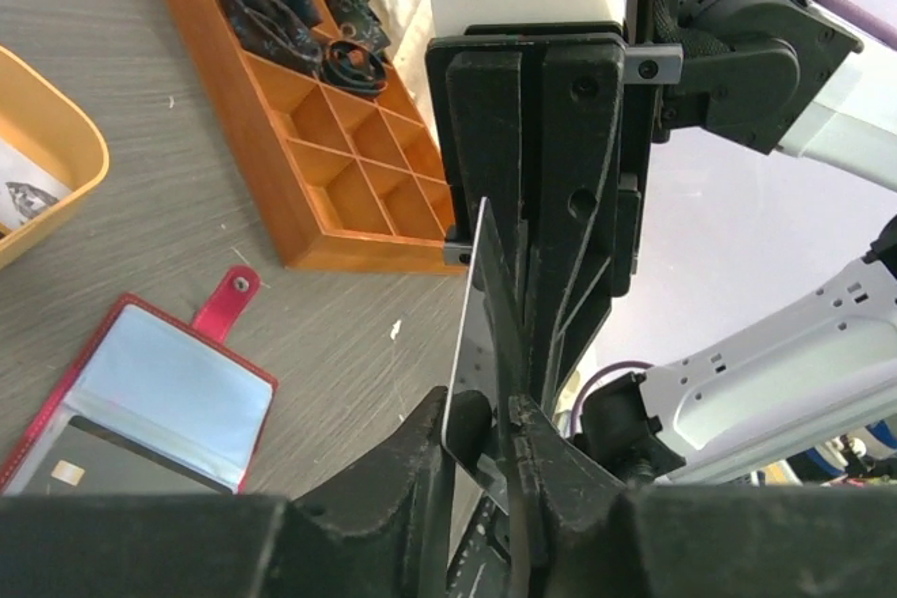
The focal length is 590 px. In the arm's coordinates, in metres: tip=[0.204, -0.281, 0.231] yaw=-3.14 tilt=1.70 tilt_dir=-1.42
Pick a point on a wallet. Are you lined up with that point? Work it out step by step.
Wallet: at (146, 427)
Spot straight below the gripper: (477, 400)
Gap right in the image ≈ -0.031 m
Gap up in the image ≈ 0.091 m (measured in the arm's xy plane; from this camera angle, the point appears below the landing spot)
Image right, in the arm's axes = (cos(yaw), sin(yaw)) = (cos(-3.14), sin(-3.14)) = (-1.000, -0.002)
Image up, in the arm's axes = (-sin(yaw), cos(yaw)) = (0.002, -1.000)
Move = gap right × image right + gap up × image up = -0.031 × (-1.000, -0.002) + 0.091 × (0.002, -1.000) = (0.031, -0.091) m
Goal = tip + move = (0.204, -0.281) + (0.031, -0.091) = (0.235, -0.372) m
Length of the move = √(0.031² + (-0.091)²) = 0.096 m
Lined up (within 0.02 m)? 0.096 ≥ 0.02, so no
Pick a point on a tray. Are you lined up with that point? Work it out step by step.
Tray: at (337, 155)
Spot straight below the gripper: (477, 400)
Gap right in the image ≈ -0.019 m
Gap up in the image ≈ 0.374 m
Image right, in the arm's axes = (cos(yaw), sin(yaw)) = (cos(-3.14), sin(-3.14)) = (-1.000, -0.002)
Image up, in the arm's axes = (-sin(yaw), cos(yaw)) = (0.002, -1.000)
Move = gap right × image right + gap up × image up = -0.019 × (-1.000, -0.002) + 0.374 × (0.002, -1.000) = (0.020, -0.374) m
Goal = tip + move = (0.204, -0.281) + (0.020, -0.374) = (0.224, -0.655) m
Length of the move = √(0.020² + (-0.374)²) = 0.375 m
Lined up (within 0.02 m)? 0.375 ≥ 0.02, so no
